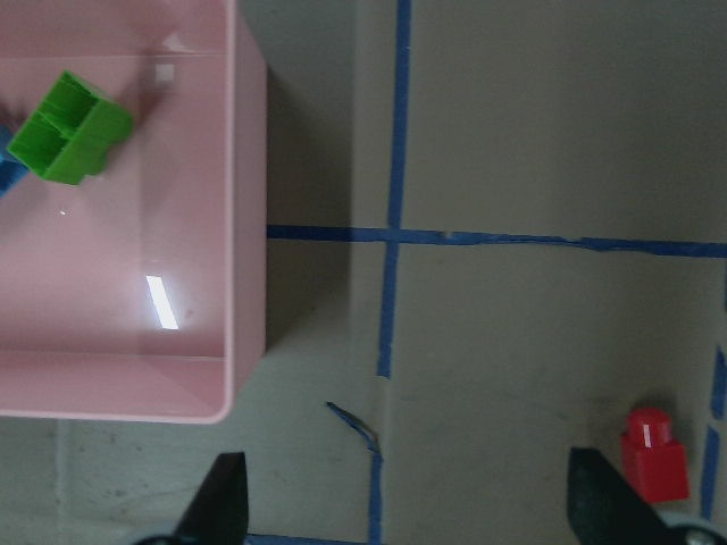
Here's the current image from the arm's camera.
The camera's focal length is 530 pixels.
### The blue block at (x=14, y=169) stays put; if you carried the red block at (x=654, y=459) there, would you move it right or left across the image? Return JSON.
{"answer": "left"}

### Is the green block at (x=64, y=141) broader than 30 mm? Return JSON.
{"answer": true}

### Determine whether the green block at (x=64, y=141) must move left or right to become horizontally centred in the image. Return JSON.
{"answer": "right"}

